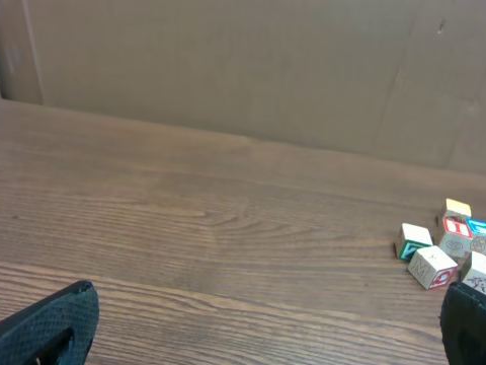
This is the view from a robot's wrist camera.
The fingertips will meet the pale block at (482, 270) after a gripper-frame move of 8.7 in to the right, 6.0 in down and 7.4 in forward.
